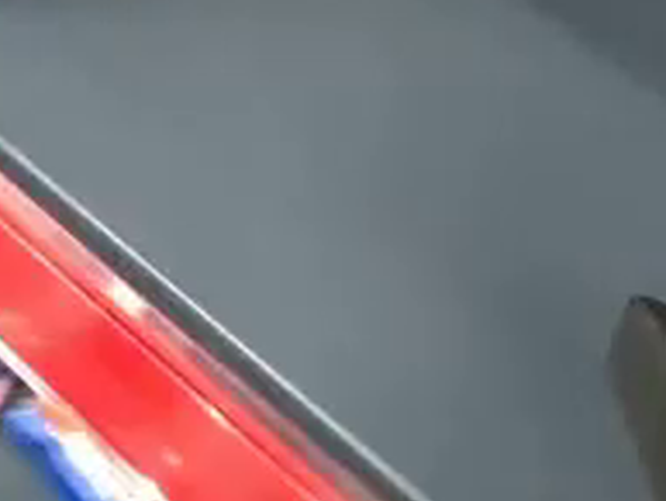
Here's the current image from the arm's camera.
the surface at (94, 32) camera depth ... 31.1 cm
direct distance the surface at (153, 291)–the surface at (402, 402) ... 6.3 cm
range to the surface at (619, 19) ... 34.8 cm
